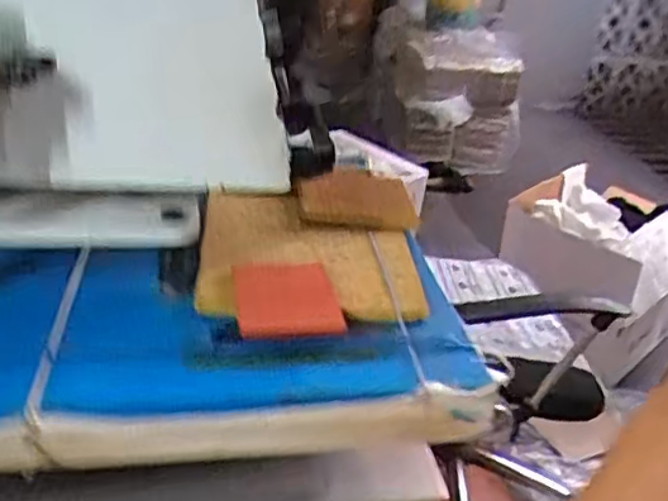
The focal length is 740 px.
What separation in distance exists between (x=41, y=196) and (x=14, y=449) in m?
0.168

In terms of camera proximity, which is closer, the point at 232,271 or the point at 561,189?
the point at 232,271

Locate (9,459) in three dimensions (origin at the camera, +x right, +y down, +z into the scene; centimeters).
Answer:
(-20.7, 13.4, 47.8)

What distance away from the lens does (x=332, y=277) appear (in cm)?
61.4

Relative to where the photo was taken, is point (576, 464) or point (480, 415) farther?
point (576, 464)

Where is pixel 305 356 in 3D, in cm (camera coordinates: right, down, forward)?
(-2.0, 7.6, 53.2)

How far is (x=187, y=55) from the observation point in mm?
582

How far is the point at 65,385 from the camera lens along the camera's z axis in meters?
0.480

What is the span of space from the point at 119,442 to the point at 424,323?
0.243 meters

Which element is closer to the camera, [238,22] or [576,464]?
[238,22]

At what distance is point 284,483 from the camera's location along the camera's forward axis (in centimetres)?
58.2

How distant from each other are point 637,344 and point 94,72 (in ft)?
7.134

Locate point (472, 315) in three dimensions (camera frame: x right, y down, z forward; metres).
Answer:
(0.222, 0.104, 1.184)

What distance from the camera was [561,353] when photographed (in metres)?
1.591

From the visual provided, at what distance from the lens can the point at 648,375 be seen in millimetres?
2404

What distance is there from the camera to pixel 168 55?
56.8 centimetres

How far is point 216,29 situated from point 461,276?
48.09 inches

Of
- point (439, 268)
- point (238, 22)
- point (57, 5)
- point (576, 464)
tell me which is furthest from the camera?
point (576, 464)

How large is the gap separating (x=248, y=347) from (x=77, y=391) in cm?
11.6

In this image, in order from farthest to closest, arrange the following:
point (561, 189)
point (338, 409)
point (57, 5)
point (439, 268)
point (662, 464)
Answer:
point (561, 189) > point (439, 268) > point (338, 409) > point (57, 5) > point (662, 464)

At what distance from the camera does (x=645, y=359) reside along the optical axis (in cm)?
241.9

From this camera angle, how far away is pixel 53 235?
522 millimetres

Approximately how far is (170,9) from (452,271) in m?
1.295
